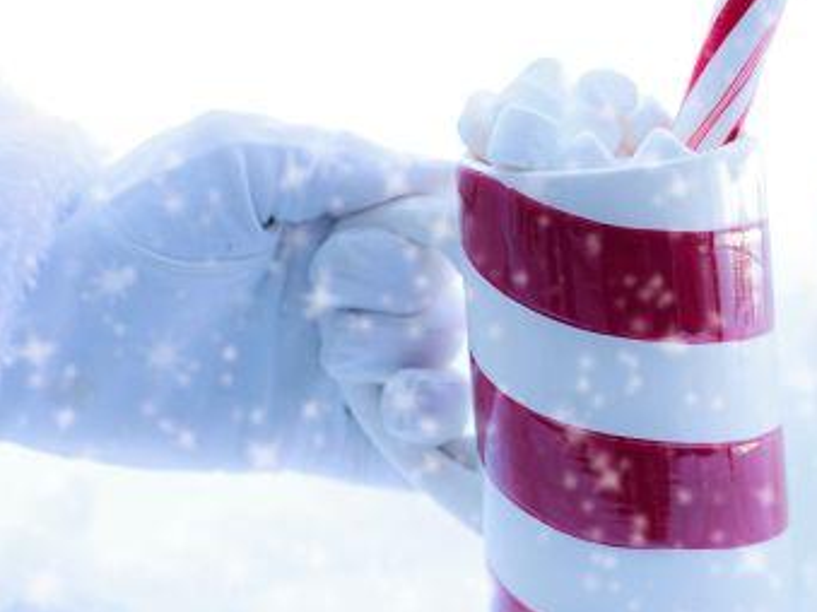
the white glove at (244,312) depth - 24.2 inches.
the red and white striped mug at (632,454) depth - 21.6 inches.
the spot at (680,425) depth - 21.6 inches.
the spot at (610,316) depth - 21.4 inches.
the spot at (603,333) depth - 21.5 inches.
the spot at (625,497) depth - 21.7 inches.
